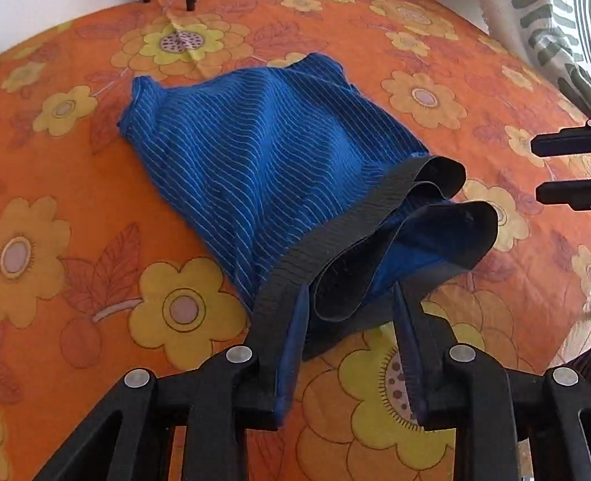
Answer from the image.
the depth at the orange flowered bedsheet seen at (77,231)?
211mm.
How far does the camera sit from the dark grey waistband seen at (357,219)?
About 186mm.
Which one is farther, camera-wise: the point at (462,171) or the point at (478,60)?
The point at (478,60) is the farther one.
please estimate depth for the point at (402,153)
254mm, roughly.
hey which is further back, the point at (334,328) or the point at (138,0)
the point at (138,0)
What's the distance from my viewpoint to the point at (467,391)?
Roughly 67mm.
